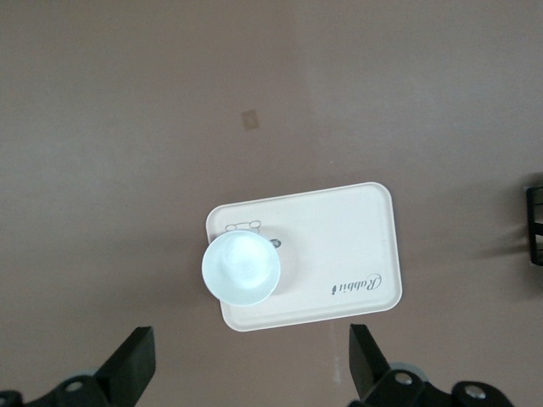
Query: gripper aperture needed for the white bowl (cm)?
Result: About 12.0 centimeters.
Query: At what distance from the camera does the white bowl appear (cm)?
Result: About 53.7 centimeters.
